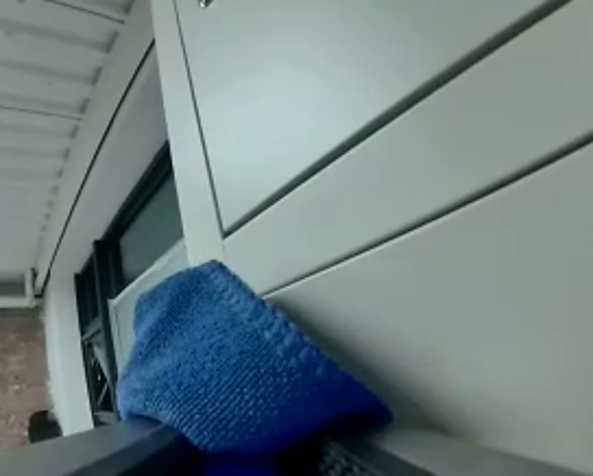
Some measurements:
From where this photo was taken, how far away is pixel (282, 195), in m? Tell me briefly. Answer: In camera coordinates, pixel (282, 195) has a depth of 0.121 metres.
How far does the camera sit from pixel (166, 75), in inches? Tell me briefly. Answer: The camera is separated from pixel (166, 75) by 7.6 inches.
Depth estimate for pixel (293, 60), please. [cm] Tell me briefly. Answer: Along the camera's viewing axis, pixel (293, 60) is 12.0 centimetres out.
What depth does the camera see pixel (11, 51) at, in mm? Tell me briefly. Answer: The camera is separated from pixel (11, 51) by 1164 millimetres.
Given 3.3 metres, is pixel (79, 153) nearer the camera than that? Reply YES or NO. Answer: YES
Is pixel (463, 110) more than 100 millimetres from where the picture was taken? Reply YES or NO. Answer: NO
